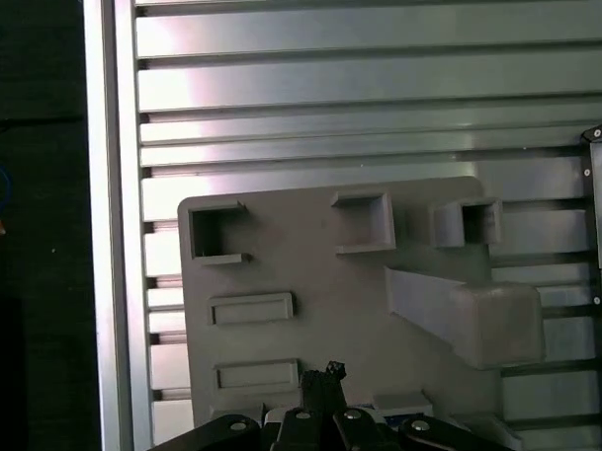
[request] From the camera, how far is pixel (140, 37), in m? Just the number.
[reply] 0.287
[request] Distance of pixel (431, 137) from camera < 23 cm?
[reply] no
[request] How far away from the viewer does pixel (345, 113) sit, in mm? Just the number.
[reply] 287
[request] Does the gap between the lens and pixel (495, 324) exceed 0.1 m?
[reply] yes
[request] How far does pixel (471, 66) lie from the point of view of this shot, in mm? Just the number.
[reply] 292
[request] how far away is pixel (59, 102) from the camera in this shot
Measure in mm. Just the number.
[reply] 1148
